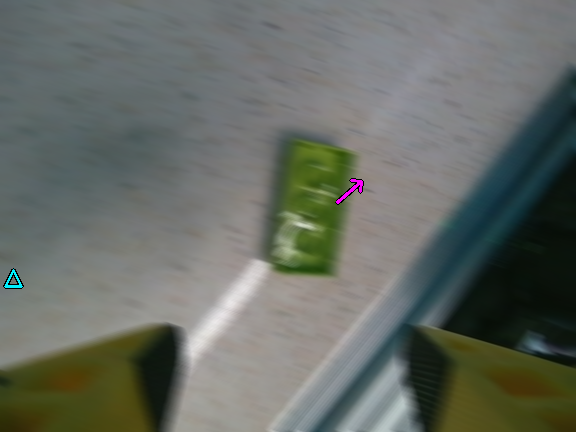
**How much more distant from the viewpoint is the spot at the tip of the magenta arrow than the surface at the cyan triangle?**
The depth of the spot at the tip of the magenta arrow minus the depth of the surface at the cyan triangle comes out to 0.052 meters.

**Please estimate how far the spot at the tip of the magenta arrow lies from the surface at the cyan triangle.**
A straight line from the spot at the tip of the magenta arrow to the surface at the cyan triangle would be 0.164 meters long.

